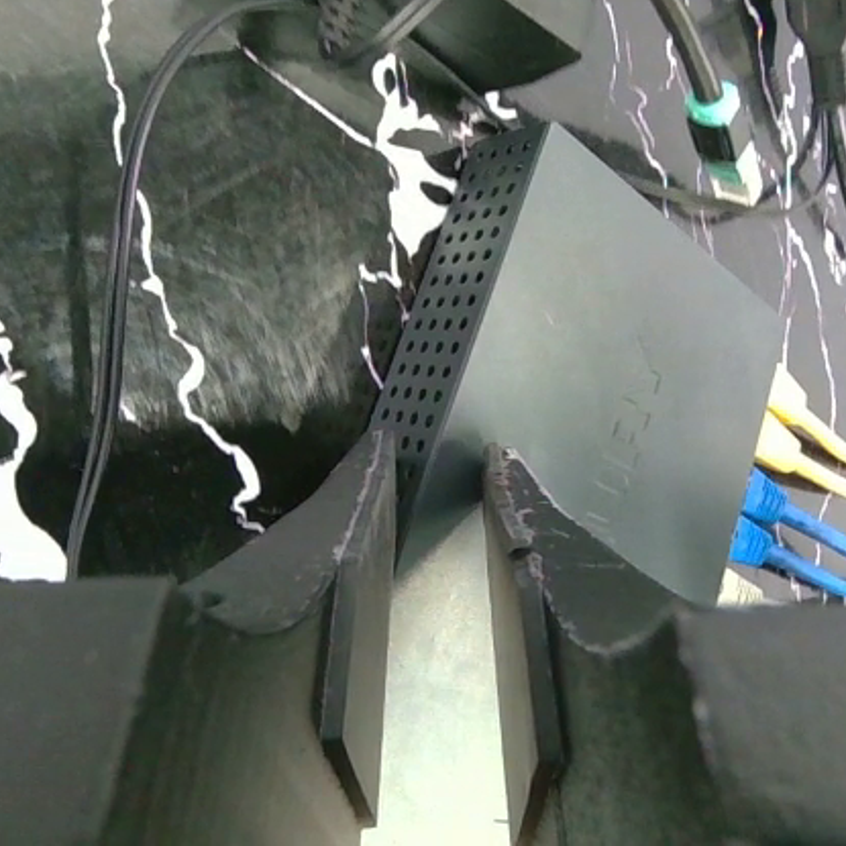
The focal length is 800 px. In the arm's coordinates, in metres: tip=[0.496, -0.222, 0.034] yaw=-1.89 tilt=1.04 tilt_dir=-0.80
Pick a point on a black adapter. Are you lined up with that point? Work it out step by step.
Black adapter: pixel (514, 25)
Where the gripper would land, going straight down: (445, 467)
Error right in the image ≈ 0.004 m
Error up in the image ≈ 0.080 m
Image right, in the arm's axes = (cos(yaw), sin(yaw)) = (cos(-1.89), sin(-1.89)) = (-0.314, -0.949)
Image up, in the arm's axes = (-sin(yaw), cos(yaw)) = (0.949, -0.314)
Move = error right · image right + error up · image up = 0.004 · (-0.314, -0.949) + 0.080 · (0.949, -0.314) = (0.075, -0.029) m
Target = tip + move = (0.496, -0.222) + (0.075, -0.029) = (0.571, -0.251) m
Length of the move = √(0.075² + (-0.029)²) = 0.080 m
Lined up (within 0.02 m)? 0.080 ≥ 0.02, so no
